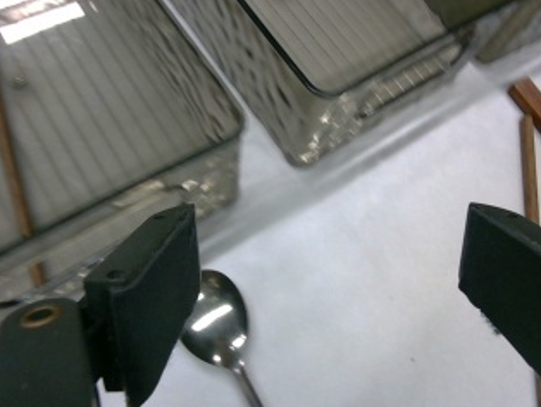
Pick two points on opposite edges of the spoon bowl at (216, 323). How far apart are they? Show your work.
Real size ~ 3.1 cm
Opposite edges: (185, 345), (247, 335)
Size in the image = sqrt((247 - 185)**2 + (345 - 335)**2) = 63 px
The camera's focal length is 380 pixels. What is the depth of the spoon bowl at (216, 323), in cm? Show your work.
Distance from the camera = focal length * real size / size in the image = 380 * 3.1 / 63 = 18.7 cm
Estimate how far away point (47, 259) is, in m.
0.141
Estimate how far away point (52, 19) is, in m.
0.242
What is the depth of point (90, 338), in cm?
6.1
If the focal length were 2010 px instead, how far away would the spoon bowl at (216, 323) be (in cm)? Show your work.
Distance from the camera = focal length * real size / size in the image = 2010 * 3.1 / 63 = 98.9 cm
